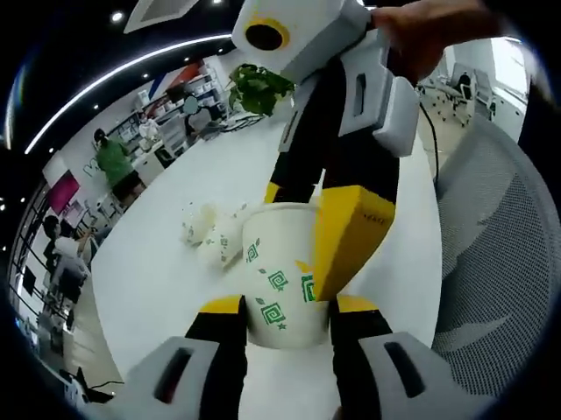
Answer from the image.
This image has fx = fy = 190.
estimated 3D distance, the potted plant at (259, 87) to the white paper cup at (280, 263) (centimetres) = 73.6
estimated 3D distance, the surface at (169, 147) to the white table at (148, 280) (centimetres) = 267.3
estimated 3D distance, the surface at (355, 99) to the surface at (220, 231) (centimetres) = 26.9
